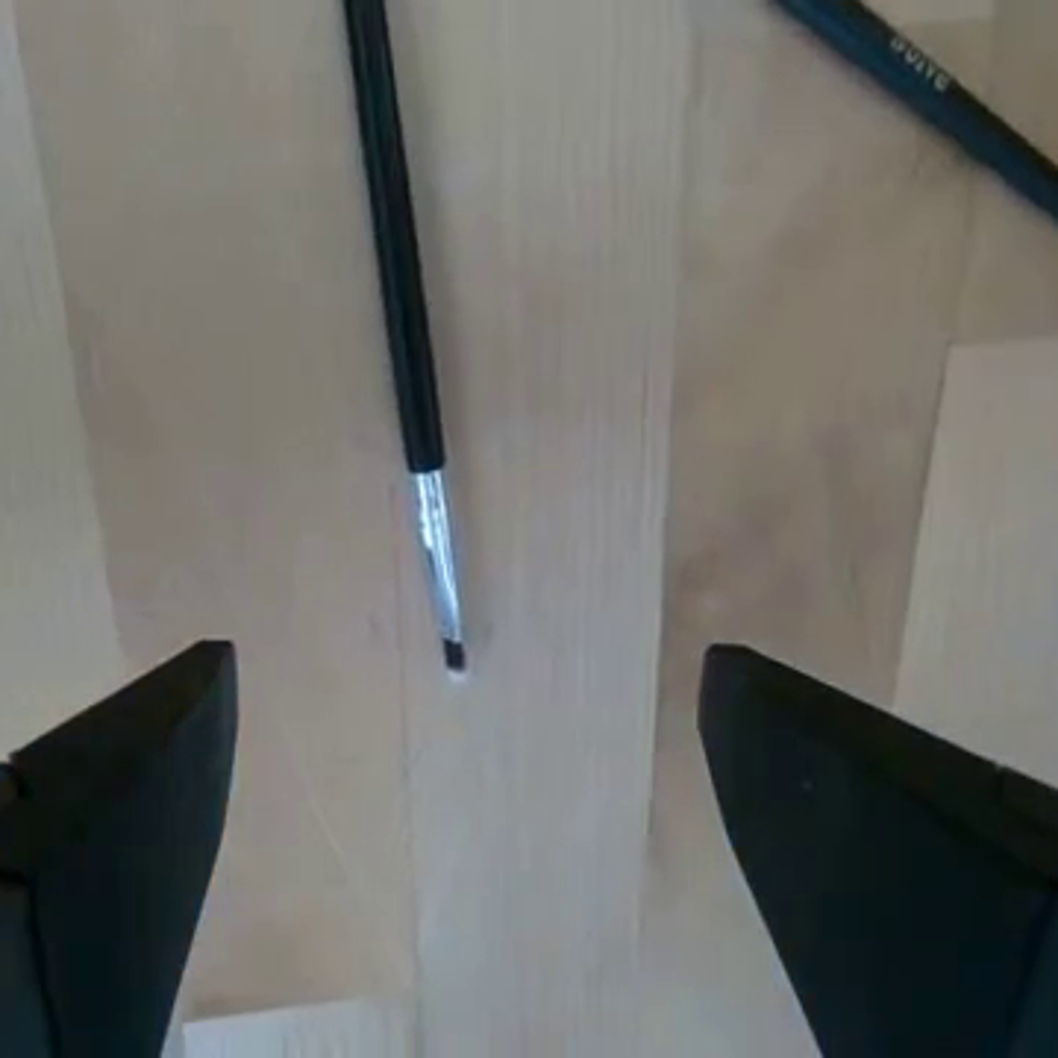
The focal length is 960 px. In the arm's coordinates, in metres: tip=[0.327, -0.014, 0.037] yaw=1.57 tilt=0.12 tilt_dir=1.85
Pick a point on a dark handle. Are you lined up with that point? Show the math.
Dark handle: pixel (1035, 180)
Where the gripper would land: (421, 541)
Error right in the image ≈ 0.094 m
Error up in the image ≈ 0.056 m
Image right, in the arm's axes = (cos(yaw), sin(yaw)) = (cos(1.57), sin(1.57)) = (0.001, 1.000)
Image up, in the arm's axes = (-sin(yaw), cos(yaw)) = (-1.000, 0.001)
Move = error right × image right + error up × image up = 0.094 × (0.001, 1.000) + 0.056 × (-1.000, 0.001) = (-0.056, 0.094) m
Goal = tip + move = (0.327, -0.014) + (-0.056, 0.094) = (0.271, 0.080) m
Distance to move = √((-0.056)² + 0.094²) = 0.109 m
Lined up (within 0.02 m)? 0.109 ≥ 0.02, so no
